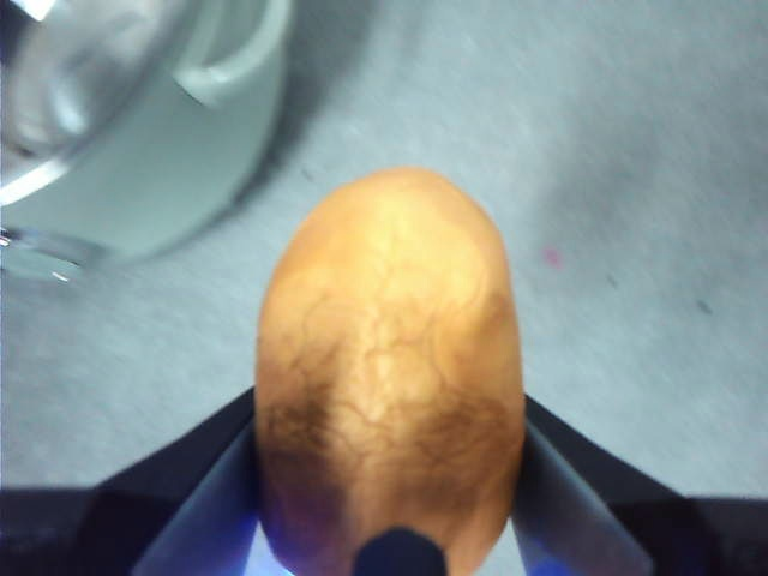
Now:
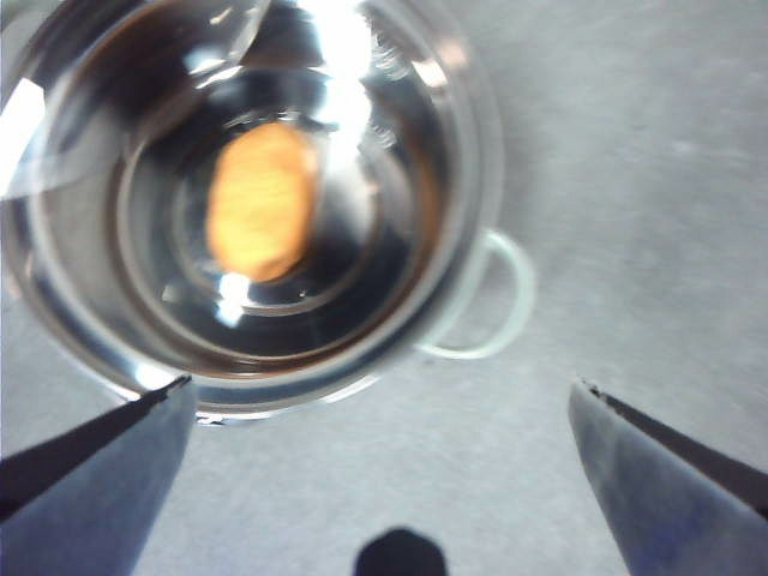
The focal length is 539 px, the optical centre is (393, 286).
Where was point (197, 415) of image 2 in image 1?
on the gripper
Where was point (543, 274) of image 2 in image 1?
[407, 38]
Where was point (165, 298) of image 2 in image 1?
out of view
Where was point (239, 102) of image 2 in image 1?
out of view
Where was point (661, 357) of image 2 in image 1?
[572, 83]
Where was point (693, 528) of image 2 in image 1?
on the gripper
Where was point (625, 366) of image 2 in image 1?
[532, 108]
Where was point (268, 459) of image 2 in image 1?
[167, 327]
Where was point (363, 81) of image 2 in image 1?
out of view
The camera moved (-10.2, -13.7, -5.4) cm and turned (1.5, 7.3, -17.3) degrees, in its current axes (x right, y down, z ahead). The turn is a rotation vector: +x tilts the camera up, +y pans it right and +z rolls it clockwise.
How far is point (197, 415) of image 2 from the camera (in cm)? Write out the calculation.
Same point in image 1: it moves with the camera, so can't triangulate
Estimated depth ≈ 11.8 cm
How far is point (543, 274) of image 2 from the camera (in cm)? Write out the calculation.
Same point in image 1: (407, 38)
Lens distortion: small
With the camera's turn undone = (407, 38) rotated by (-1.5, -7.3, 17.3) degrees = (410, 61)
Disparity in y = 61 − 274 = -213 px
Pixels from centre = 61 − 286 = -225 px
Depth = (focal length × move down − pixels from centre × move ahead) / disparity = (539 × (-13.7) − (-225) × (-5.4)) / (-213) = (-7384.3 − 1215) / (-213) = -8599.3 / (-213) = 40.4 cm
